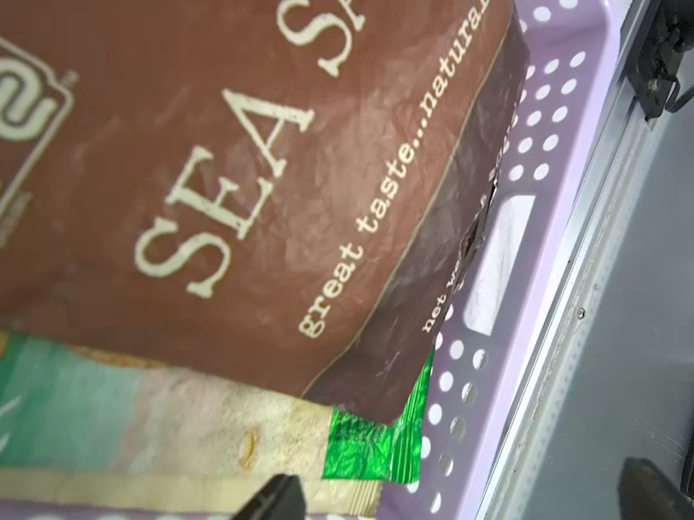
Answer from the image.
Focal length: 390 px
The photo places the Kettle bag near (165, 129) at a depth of 10.3 cm.
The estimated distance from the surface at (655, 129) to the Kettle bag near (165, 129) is 43.2 cm.
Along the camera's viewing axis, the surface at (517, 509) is 30.0 cm out.
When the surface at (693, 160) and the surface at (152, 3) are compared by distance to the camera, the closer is the surface at (152, 3).
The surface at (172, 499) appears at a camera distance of 13.5 cm.
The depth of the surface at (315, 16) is 11.1 cm.
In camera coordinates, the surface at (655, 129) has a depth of 33.6 cm.
